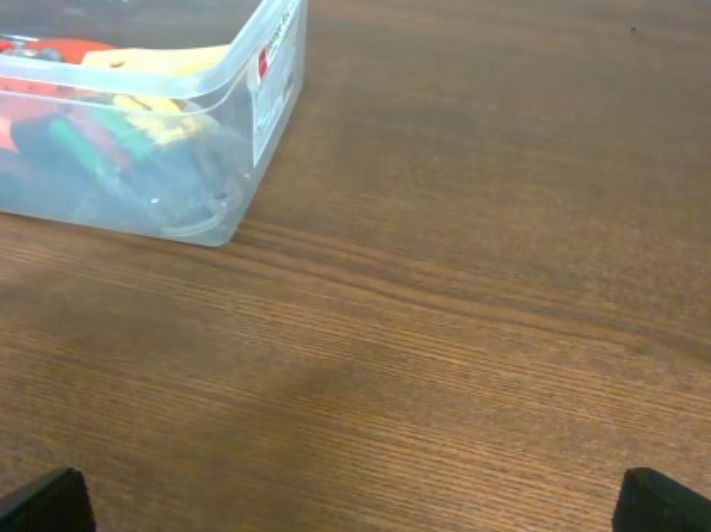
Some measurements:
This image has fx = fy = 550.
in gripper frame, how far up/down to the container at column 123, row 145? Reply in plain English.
The up/down move of the end effector in its own frame that lines it up with the container at column 123, row 145 is 3.3 centimeters up.

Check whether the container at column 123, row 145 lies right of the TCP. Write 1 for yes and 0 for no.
0

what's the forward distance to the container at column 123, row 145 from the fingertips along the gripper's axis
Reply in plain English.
Moving straight along its axis, the tool tip reaches the level of the container at column 123, row 145 after 15.7 centimeters.

